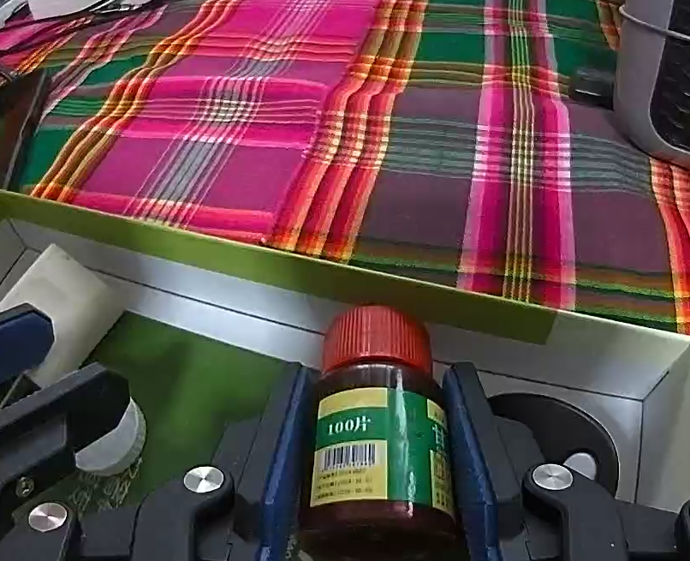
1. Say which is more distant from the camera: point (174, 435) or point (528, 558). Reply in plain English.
Point (174, 435) is farther.
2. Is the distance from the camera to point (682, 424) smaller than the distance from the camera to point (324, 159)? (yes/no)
Yes
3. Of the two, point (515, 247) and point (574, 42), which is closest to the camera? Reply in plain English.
point (515, 247)
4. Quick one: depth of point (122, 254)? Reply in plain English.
Approximately 16.2 centimetres.
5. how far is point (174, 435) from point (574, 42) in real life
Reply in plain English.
Approximately 27.6 centimetres.
